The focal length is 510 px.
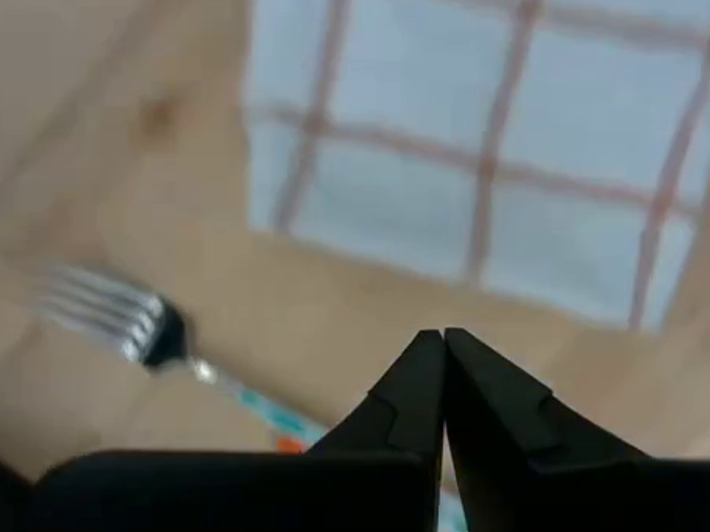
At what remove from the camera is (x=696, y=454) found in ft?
0.762

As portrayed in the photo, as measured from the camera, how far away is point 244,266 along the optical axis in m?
0.214

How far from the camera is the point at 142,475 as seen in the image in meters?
0.036

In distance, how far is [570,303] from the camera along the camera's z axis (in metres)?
0.221

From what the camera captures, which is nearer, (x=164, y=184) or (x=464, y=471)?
(x=464, y=471)

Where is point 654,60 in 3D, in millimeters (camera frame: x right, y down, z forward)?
(128, -88, 208)

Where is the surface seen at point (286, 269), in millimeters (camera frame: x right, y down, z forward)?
(-29, 1, 215)

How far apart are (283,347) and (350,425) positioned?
15.7cm

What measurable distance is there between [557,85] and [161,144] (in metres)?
0.166

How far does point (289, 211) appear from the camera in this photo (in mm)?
212

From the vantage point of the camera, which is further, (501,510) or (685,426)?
(685,426)

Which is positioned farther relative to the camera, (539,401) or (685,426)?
(685,426)

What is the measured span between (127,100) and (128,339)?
97 mm

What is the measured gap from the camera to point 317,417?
0.224m

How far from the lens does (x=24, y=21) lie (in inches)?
7.81

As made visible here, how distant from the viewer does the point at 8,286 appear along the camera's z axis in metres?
0.212

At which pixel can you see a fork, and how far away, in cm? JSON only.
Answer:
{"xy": [128, 315], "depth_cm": 21.4}

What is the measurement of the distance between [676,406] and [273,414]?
187 millimetres
